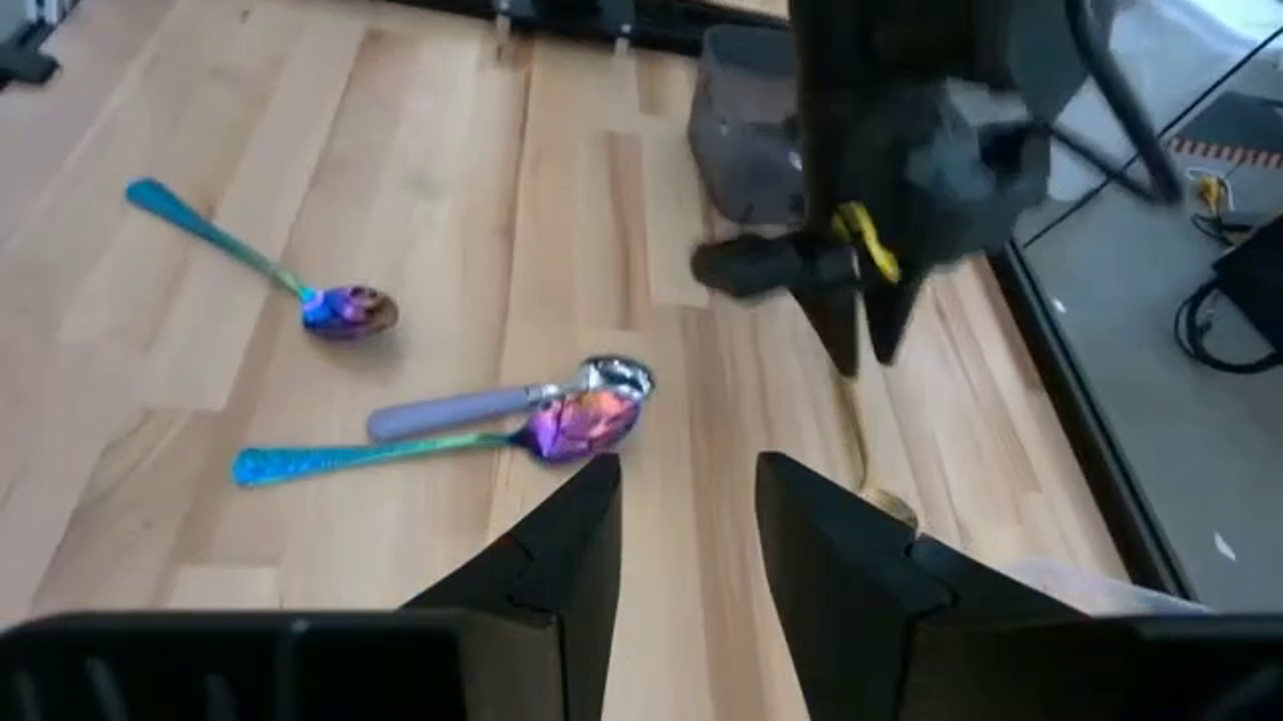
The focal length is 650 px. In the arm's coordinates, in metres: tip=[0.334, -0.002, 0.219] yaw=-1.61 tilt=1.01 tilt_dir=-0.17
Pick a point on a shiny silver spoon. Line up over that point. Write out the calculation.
Shiny silver spoon: pixel (616, 373)
Where the gripper would land: (552, 706)
Gap right in the image ≈ 0.022 m
Gap up in the image ≈ 0.178 m
Image right, in the arm's axes = (cos(yaw), sin(yaw)) = (cos(-1.61), sin(-1.61)) = (-0.039, -0.999)
Image up, in the arm's axes = (-sin(yaw), cos(yaw)) = (0.999, -0.039)
Move = gap right × image right + gap up × image up = 0.022 × (-0.039, -0.999) + 0.178 × (0.999, -0.039) = (0.177, -0.029) m
Target = tip + move = (0.334, -0.002) + (0.177, -0.029) = (0.511, -0.031) m
Distance to move = √(0.177² + (-0.029)²) = 0.179 m
Already lined up (within 0.02 m)? 0.179 ≥ 0.02, so no
